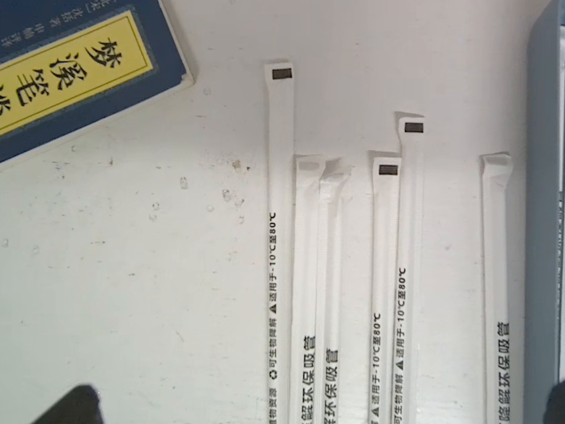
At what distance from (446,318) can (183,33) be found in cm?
19.1

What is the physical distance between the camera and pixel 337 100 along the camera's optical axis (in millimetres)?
226

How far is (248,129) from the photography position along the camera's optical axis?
0.230m

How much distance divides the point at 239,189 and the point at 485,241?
5.00 inches

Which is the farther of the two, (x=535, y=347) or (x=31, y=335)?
(x=31, y=335)

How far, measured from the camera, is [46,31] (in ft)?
0.736

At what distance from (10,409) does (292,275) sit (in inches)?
5.62

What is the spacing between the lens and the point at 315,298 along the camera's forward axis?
0.229m

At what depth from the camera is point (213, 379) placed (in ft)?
0.770

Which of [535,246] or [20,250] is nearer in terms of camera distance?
[535,246]

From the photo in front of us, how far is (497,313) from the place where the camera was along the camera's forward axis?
0.729ft

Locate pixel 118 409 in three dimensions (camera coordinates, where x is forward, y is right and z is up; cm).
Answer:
(23.8, -7.5, -8.6)

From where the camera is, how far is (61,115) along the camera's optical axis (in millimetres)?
224

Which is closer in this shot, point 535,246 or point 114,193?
point 535,246

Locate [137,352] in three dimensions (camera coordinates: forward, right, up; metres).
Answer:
(0.236, -0.067, -0.061)

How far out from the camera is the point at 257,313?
0.764 ft

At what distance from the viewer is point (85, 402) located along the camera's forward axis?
0.095 metres

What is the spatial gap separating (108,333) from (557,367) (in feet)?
0.688

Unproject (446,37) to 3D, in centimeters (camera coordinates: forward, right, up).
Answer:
(22.1, 8.7, 8.6)

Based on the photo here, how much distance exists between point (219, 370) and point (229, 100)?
0.124 metres

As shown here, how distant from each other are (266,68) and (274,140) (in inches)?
1.36
